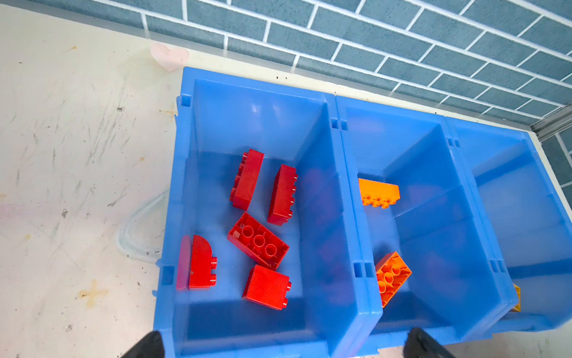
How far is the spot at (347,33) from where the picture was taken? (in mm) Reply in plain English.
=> From the viewpoint of this photo, the spot at (347,33) is 412 mm away.
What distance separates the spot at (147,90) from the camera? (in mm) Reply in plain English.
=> The range from the camera to the spot at (147,90) is 340 mm.
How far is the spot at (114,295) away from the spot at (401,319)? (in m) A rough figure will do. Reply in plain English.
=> Measured point to point, the spot at (114,295) and the spot at (401,319) are 0.32 m apart.
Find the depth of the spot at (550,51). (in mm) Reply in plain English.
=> In this image, the depth of the spot at (550,51) is roughly 454 mm.
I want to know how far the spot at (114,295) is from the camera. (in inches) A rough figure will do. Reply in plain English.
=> Looking through the camera, the spot at (114,295) is about 9 in away.
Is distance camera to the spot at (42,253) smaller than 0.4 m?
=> yes
